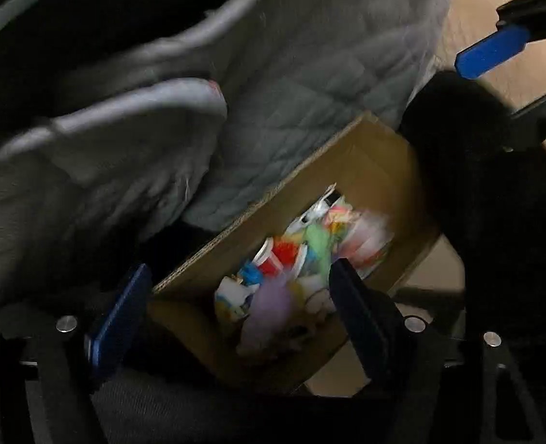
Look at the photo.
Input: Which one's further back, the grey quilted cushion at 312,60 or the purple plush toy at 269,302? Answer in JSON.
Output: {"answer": "purple plush toy"}
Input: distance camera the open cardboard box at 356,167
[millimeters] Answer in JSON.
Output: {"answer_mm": 487}
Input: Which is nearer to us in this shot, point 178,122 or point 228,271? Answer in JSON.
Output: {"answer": "point 178,122"}
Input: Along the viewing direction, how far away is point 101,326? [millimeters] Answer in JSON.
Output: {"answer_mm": 72}
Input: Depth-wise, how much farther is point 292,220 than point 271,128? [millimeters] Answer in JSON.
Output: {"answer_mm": 305}
